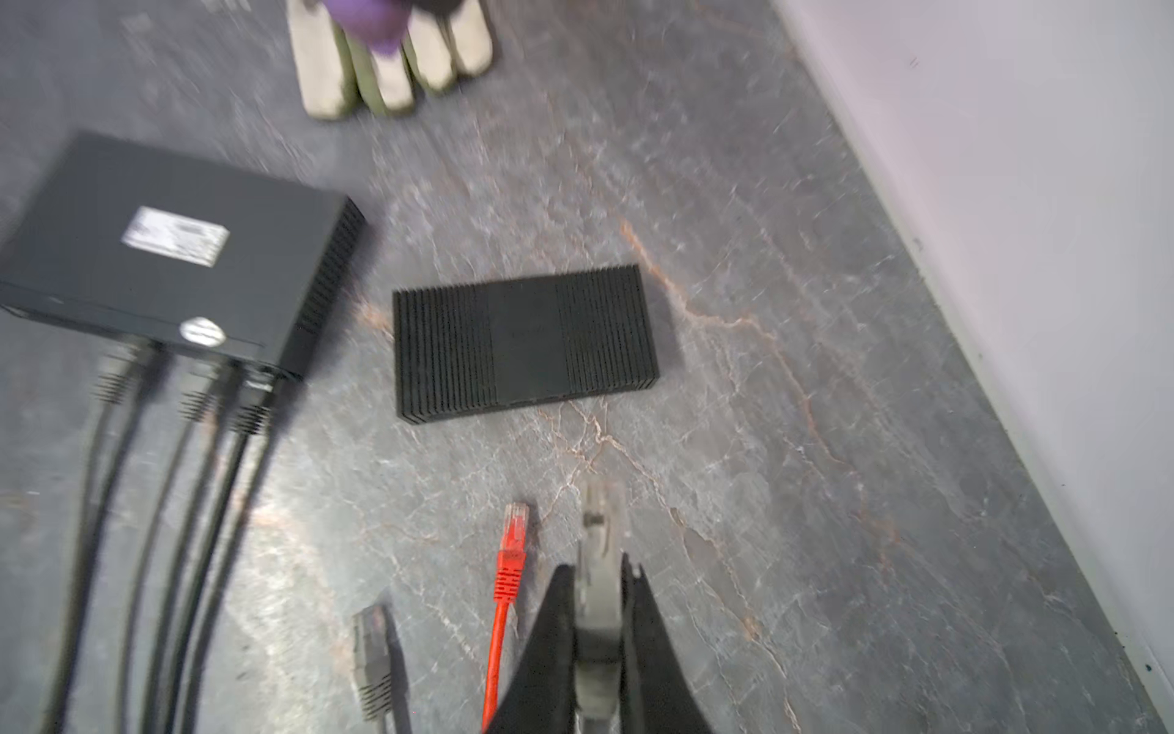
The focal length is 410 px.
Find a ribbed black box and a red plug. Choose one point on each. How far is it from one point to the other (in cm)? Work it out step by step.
Ribbed black box: at (499, 345), depth ≈ 22.4 cm
Red plug: at (511, 556), depth ≈ 21.1 cm
Gap in the image plane ≈ 10.2 cm
Depth gap = 22.4 - 21.1 = 1.3 cm
Straight-line distance = √(gap in the image plane² + depth gap²) = √(10.2² + 1.3²) = 10.3 cm
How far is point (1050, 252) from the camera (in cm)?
24.6
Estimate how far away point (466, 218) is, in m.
0.272
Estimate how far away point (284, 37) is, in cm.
29.7
